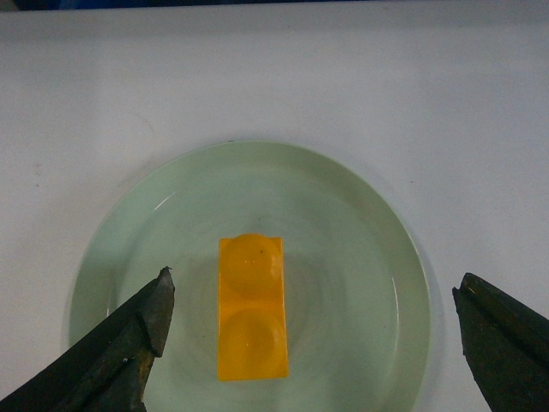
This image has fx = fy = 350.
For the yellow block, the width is 2.8 centimeters.
